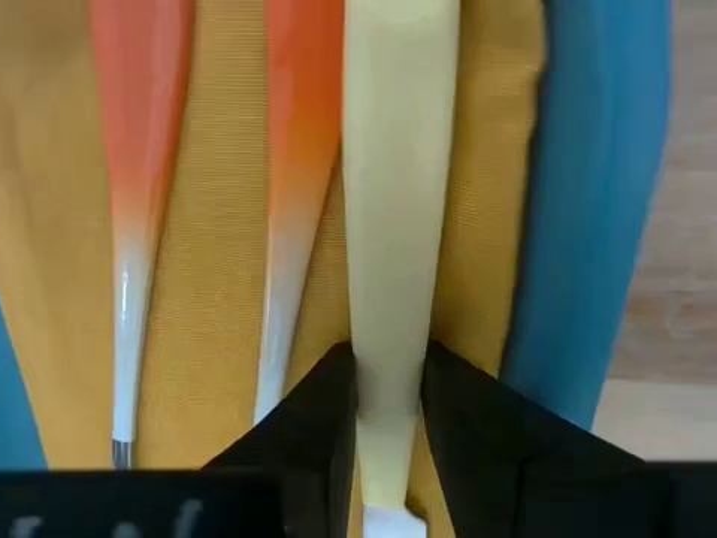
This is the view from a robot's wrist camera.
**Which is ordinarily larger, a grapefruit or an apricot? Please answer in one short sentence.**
A grapefruit is ordinarily larger than an apricot.

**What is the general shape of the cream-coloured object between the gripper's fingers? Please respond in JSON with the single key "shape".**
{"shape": "long and narrow, tapering towards one end"}

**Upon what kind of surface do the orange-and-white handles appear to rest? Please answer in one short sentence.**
They appear to rest on a yellow, fabric-like surface.

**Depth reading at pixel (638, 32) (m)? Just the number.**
0.081

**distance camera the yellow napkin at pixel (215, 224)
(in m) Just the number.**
0.102

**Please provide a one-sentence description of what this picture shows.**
A black gripper is positioned around a cream-coloured handle, beside two handles that fade from orange to white, all above a yellow fabric-like surface with blue areas at either side.

